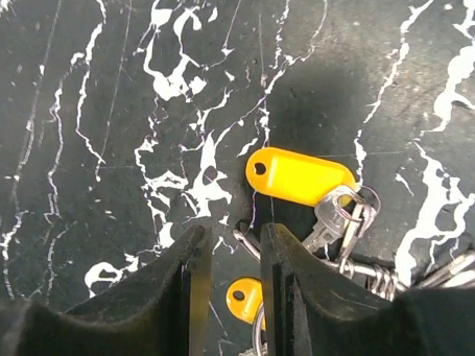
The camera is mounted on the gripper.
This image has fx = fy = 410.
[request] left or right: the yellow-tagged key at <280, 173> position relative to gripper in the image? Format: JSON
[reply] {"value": "right"}
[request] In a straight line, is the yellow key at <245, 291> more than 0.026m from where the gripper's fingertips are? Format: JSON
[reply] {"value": true}
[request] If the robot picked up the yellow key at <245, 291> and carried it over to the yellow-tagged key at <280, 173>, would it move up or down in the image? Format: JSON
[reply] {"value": "up"}
